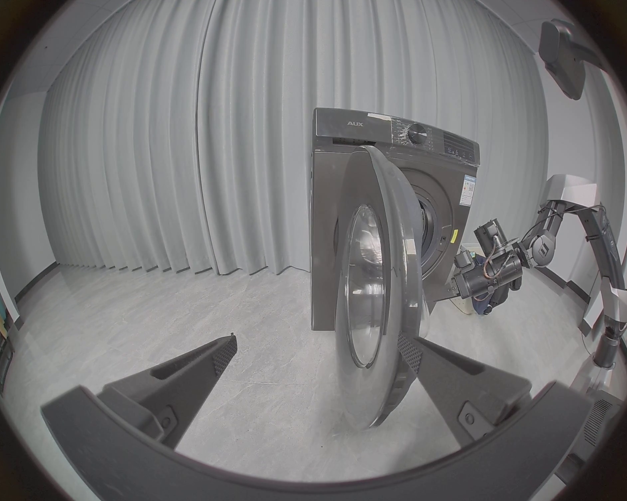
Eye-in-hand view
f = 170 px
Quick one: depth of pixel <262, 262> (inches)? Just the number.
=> 47.0
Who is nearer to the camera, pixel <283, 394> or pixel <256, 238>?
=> pixel <283, 394>
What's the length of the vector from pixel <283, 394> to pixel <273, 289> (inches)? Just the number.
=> 24.1
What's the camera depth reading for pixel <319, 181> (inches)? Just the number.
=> 18.4
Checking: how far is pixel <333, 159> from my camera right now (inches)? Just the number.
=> 17.3
